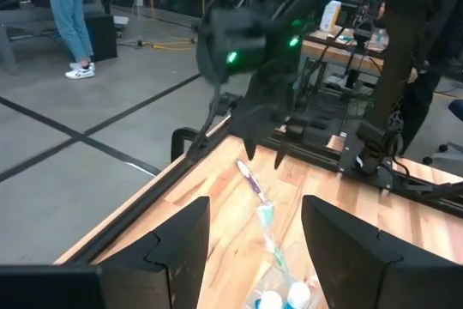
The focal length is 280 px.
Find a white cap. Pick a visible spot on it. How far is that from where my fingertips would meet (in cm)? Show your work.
Where the fingertips would meet: pixel (259, 206), depth ≈ 11.0 cm
White cap: pixel (299, 292), depth ≈ 31.9 cm
Ahead = object depth − fingertip depth = 31.9 − 11.0 = 20.9 cm
Right of the fingertips ≈ 6.6 cm
Down from the fingertips ≈ 13.6 cm
Distance = √(ahead² + right² + down²) = √(20.9² + 6.6² + 13.6²) = 25.8 cm
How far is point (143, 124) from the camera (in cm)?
242.8
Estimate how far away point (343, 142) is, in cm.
78.5
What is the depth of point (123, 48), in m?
3.965
